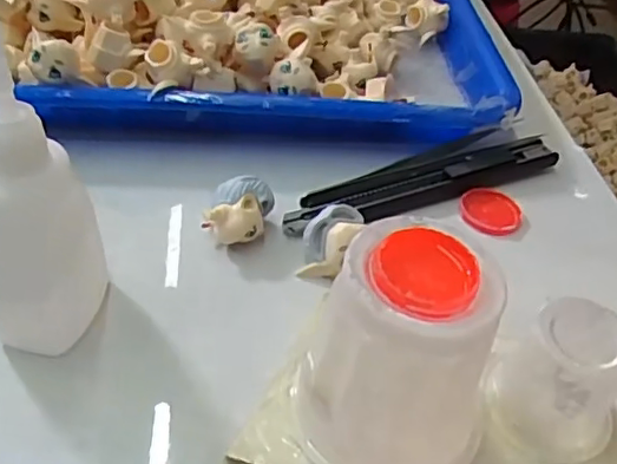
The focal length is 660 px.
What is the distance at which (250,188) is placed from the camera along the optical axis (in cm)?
25.2

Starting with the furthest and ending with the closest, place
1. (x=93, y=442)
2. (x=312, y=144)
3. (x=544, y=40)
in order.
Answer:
(x=544, y=40)
(x=312, y=144)
(x=93, y=442)

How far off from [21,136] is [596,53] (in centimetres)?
89.7

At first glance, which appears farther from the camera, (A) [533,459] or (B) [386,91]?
(B) [386,91]

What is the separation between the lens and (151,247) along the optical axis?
259 mm

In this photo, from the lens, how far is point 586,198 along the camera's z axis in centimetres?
30.6

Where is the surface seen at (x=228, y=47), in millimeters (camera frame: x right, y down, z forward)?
(-36, -83, 295)

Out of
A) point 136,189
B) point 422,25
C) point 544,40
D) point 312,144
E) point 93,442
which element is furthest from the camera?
point 544,40

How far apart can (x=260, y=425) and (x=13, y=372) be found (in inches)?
3.23

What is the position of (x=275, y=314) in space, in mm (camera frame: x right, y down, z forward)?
(-12, 30, 238)

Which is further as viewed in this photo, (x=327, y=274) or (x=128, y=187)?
(x=128, y=187)

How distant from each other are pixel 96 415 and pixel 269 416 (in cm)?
5.4

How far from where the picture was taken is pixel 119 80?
29.2 centimetres

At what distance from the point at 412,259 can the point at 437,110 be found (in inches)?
5.66

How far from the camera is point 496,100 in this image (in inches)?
12.02

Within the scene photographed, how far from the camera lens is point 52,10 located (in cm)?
30.5

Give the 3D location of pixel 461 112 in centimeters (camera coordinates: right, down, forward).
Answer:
(6.8, -5.3, 29.6)

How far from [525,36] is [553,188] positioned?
647 millimetres

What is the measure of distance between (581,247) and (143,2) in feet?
0.72

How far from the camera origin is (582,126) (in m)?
0.81

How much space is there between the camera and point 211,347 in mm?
225

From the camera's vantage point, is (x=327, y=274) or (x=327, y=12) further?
(x=327, y=12)

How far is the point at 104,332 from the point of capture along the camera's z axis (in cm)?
22.5
